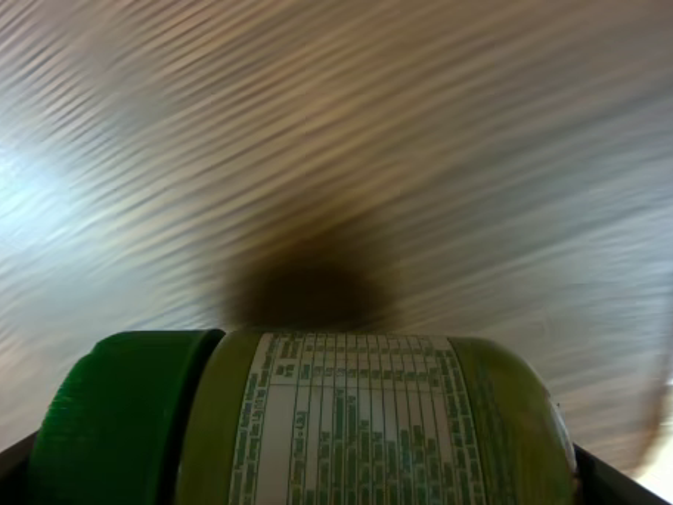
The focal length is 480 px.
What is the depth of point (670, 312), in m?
0.132
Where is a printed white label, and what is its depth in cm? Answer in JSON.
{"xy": [356, 451], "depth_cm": 6.4}
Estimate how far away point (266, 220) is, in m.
0.129
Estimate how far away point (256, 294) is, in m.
0.138
